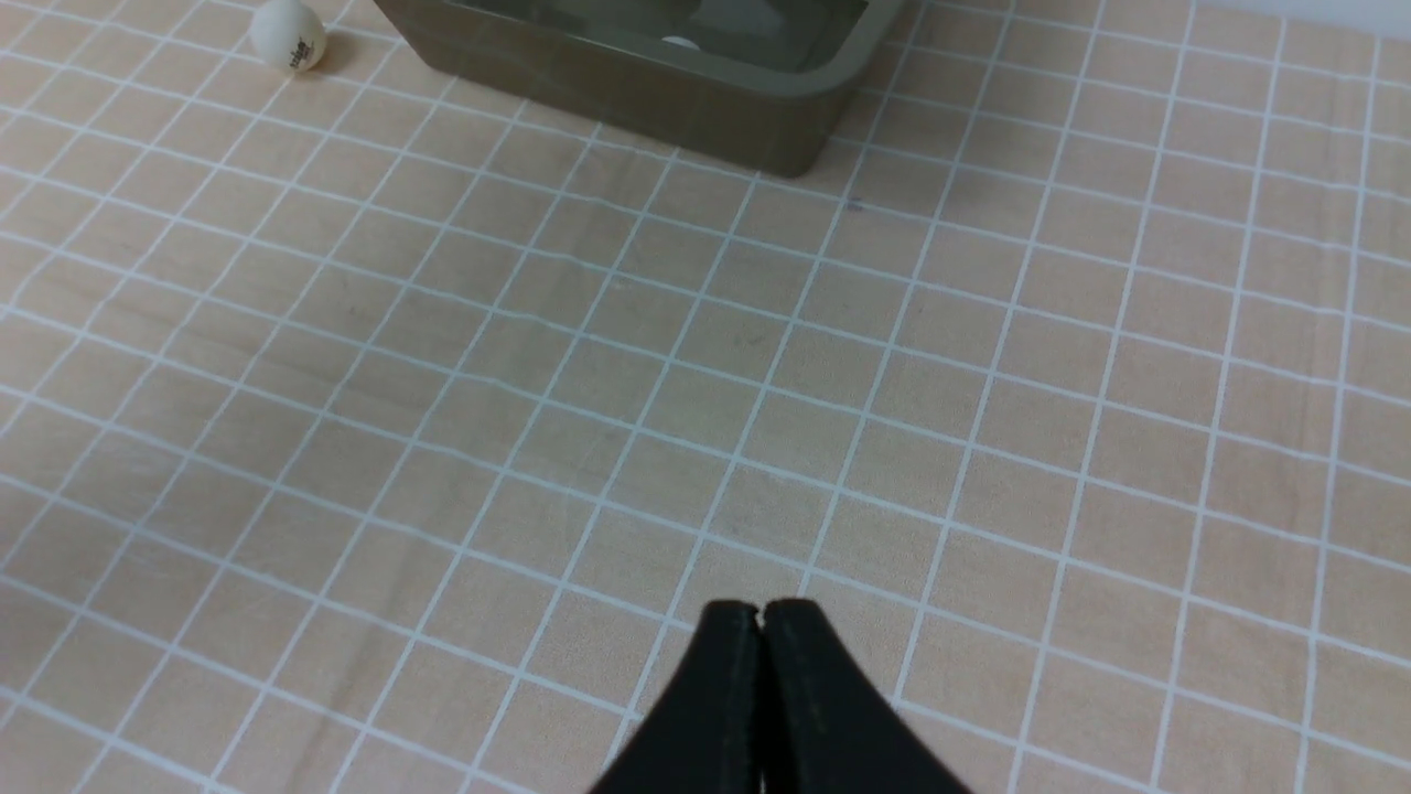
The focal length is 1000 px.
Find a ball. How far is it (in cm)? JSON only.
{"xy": [287, 42], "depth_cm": 56.8}
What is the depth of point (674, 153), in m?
0.54
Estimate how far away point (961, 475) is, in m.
0.43
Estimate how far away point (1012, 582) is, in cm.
40.8
